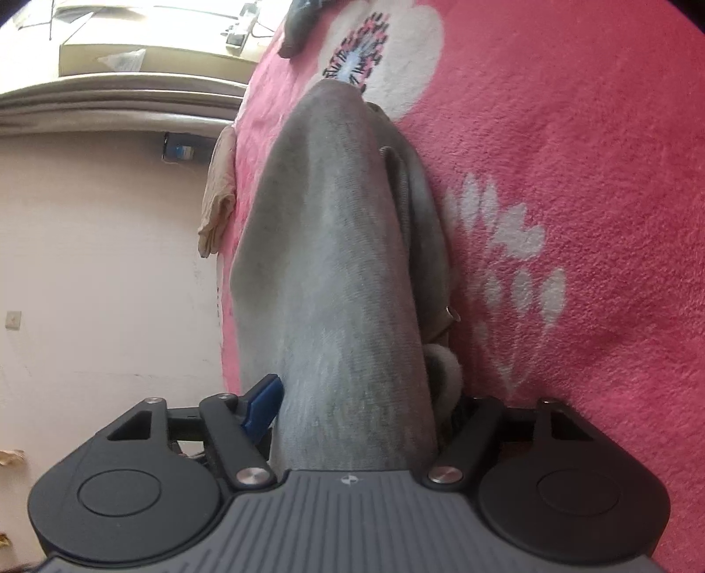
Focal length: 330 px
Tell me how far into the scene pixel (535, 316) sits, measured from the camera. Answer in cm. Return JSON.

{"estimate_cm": 11.4}

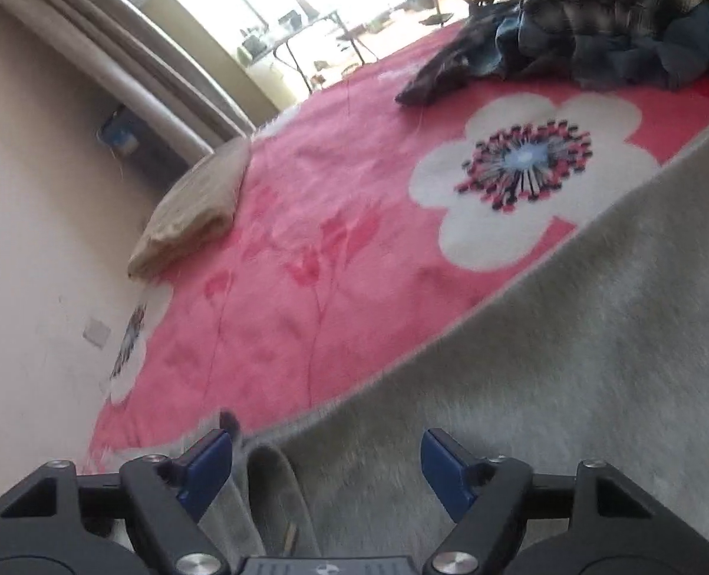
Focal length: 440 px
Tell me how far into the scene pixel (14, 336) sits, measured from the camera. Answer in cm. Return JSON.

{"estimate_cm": 99.3}

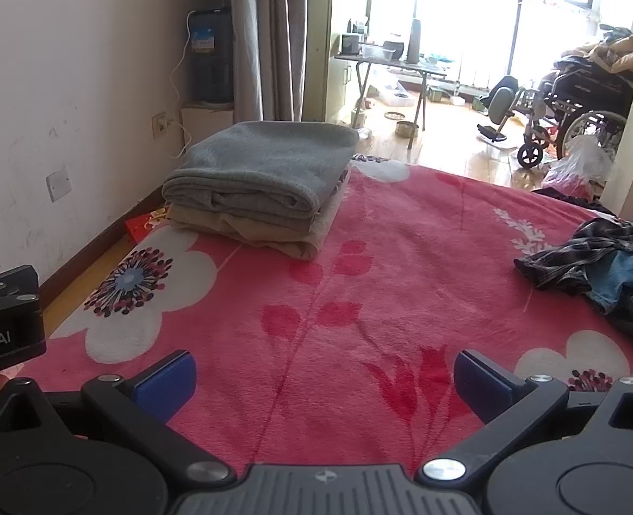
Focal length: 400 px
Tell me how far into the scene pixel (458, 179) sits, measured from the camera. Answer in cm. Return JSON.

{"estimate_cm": 73.7}

